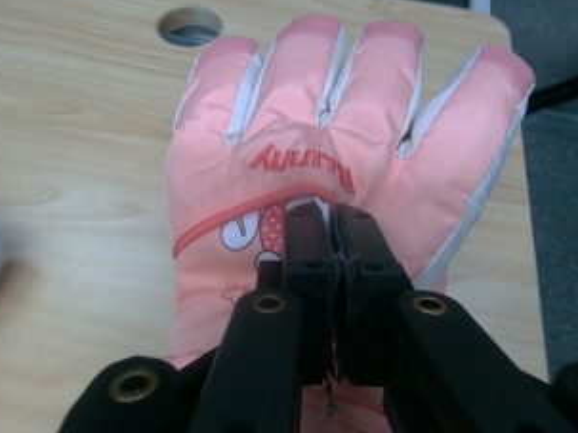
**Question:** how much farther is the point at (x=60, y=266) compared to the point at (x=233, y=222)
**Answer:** 11 cm behind.

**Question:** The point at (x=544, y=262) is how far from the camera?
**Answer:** Maybe 94 cm.

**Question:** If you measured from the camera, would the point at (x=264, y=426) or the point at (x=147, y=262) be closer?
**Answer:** The point at (x=264, y=426) is nearer.

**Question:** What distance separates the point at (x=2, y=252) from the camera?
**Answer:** About 22 cm from the camera.

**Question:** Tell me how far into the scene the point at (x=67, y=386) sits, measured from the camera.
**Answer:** Around 19 cm.

